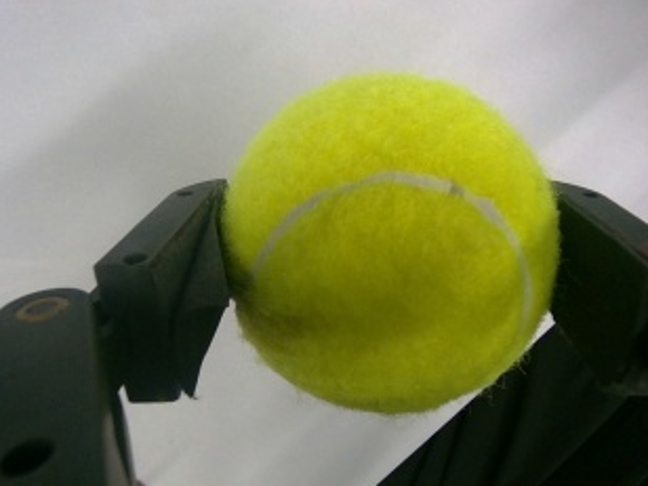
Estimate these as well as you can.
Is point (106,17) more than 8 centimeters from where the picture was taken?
yes
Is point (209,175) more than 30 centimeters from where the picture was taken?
no
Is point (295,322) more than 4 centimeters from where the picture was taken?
yes
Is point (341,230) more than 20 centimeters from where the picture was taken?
no
